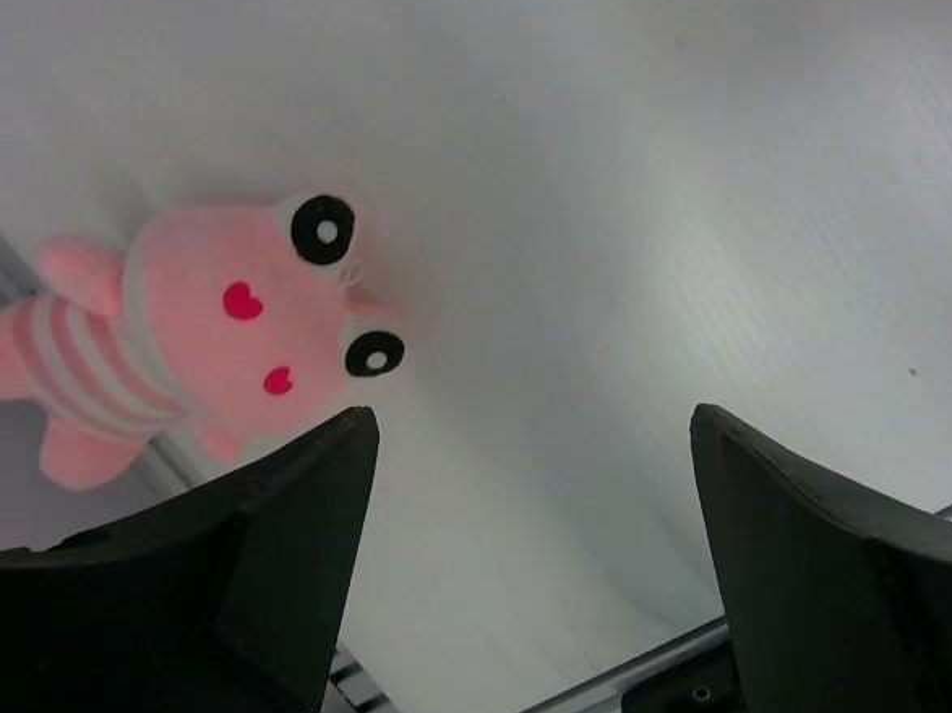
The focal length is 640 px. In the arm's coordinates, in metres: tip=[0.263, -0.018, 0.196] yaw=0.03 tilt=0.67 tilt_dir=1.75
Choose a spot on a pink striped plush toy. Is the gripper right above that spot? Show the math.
Pink striped plush toy: pixel (229, 333)
Where the gripper would land: (577, 305)
Gap right in the picture ≈ -0.136 m
Gap up in the picture ≈ 0.001 m
Picture right, in the arm's axes = (cos(yaw), sin(yaw)) = (cos(0.03), sin(0.03)) = (1.000, 0.030)
Picture up, in the arm's axes = (-sin(yaw), cos(yaw)) = (-0.030, 1.000)
Move = gap right × picture right + gap up × picture up = -0.136 × (1.000, 0.030) + 0.001 × (-0.030, 1.000) = (-0.136, -0.003) m
Goal = tip + move = (0.263, -0.018) + (-0.136, -0.003) = (0.127, -0.021) m
Distance to move = √((-0.136)² + (-0.003)²) = 0.136 m
Lined up (within 0.02 m)? 0.136 ≥ 0.02, so no
